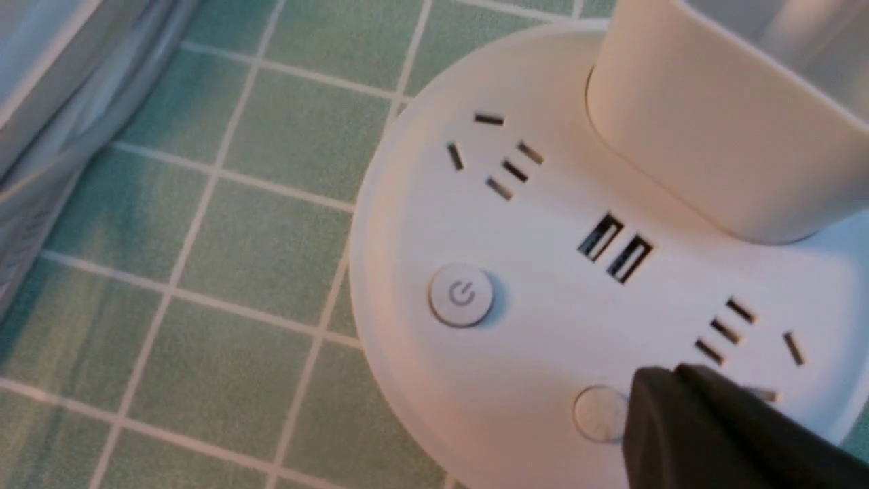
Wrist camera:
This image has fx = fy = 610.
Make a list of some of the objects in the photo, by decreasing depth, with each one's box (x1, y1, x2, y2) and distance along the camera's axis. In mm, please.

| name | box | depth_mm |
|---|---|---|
| gray cable | [0, 0, 200, 223] | 175 |
| round white power strip | [350, 21, 869, 489] | 150 |

